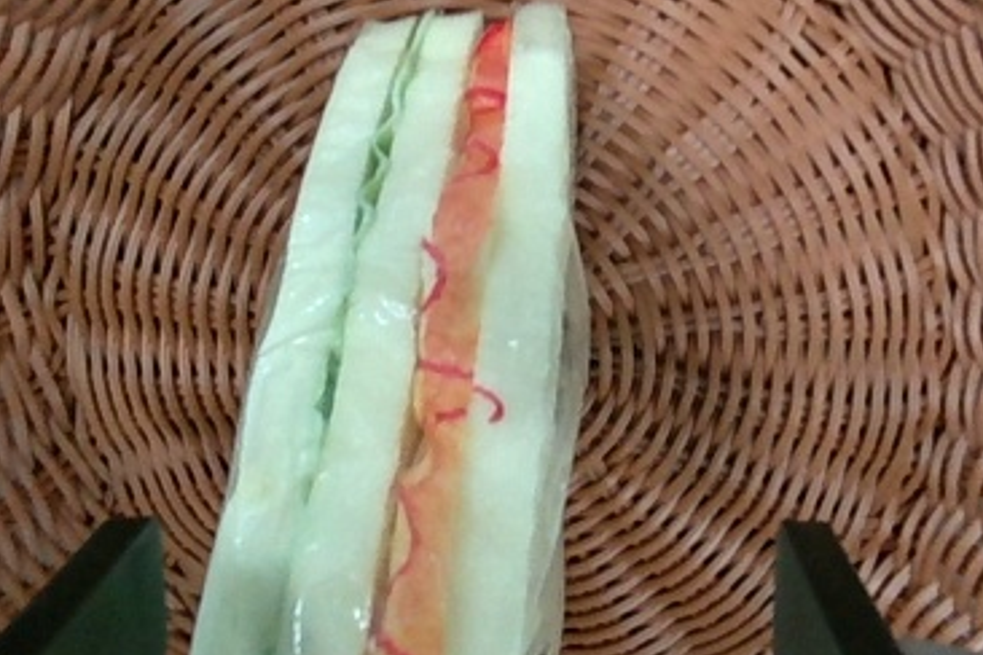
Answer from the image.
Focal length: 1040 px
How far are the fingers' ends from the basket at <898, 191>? 5.1 inches
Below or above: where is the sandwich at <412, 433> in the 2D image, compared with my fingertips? above
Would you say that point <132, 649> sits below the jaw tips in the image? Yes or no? yes
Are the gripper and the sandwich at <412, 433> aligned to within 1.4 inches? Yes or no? yes
